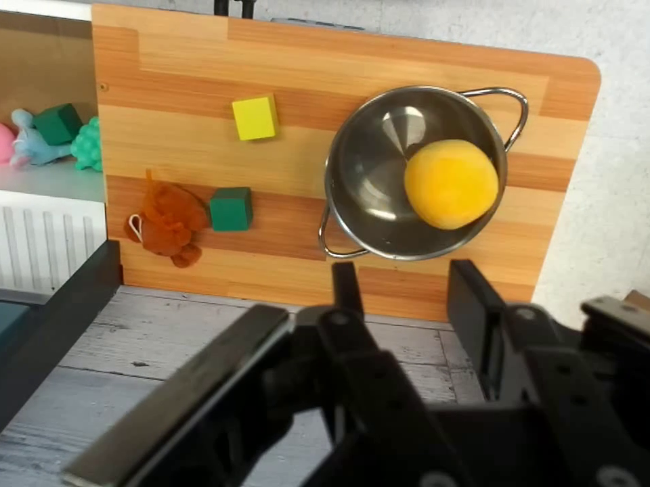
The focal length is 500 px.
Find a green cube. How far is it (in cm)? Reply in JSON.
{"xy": [231, 208], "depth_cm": 41.0}
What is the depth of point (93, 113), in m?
0.51
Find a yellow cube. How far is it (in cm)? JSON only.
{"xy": [254, 112], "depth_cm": 37.4}
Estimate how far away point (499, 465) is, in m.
0.08
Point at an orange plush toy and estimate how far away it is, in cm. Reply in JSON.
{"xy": [161, 227], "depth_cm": 41.3}
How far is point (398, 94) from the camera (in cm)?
34.1
